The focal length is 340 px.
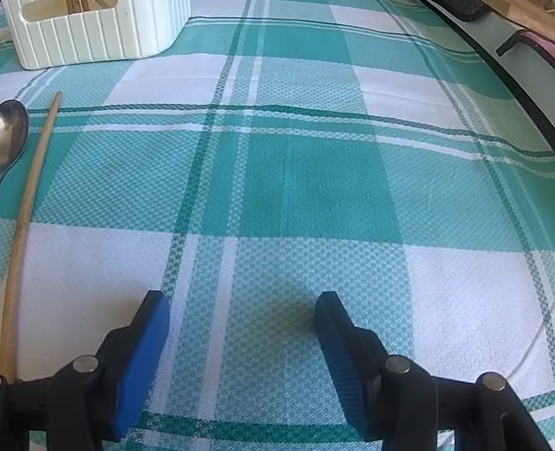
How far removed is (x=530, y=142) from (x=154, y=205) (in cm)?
27.8

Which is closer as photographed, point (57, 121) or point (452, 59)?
point (57, 121)

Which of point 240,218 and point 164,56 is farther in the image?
point 164,56

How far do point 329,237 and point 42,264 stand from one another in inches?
5.08

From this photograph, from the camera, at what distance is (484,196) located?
0.566 ft

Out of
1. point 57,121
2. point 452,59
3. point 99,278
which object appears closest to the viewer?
point 99,278

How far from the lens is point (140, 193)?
0.507 feet

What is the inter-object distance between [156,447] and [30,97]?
0.848 feet

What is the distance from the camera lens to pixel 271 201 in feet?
0.52

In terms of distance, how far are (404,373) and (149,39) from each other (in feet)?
0.90

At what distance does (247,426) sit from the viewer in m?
0.10

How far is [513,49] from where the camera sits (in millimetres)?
244

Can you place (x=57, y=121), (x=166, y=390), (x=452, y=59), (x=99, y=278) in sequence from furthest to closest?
(x=452, y=59) > (x=57, y=121) > (x=99, y=278) > (x=166, y=390)

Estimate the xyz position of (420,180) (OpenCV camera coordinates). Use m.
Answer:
(0.079, -0.023, 0.175)

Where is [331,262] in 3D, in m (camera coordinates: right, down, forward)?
(0.022, 0.015, 0.140)

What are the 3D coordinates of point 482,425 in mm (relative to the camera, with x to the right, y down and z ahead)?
(47, 45, 56)

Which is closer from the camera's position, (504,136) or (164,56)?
(504,136)

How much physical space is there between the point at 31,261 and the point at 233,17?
301mm

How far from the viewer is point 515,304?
131mm

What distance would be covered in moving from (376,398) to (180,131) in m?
0.17

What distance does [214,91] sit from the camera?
212 mm

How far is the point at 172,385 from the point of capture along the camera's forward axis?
0.10 m

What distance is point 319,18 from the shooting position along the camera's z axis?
1.040 feet
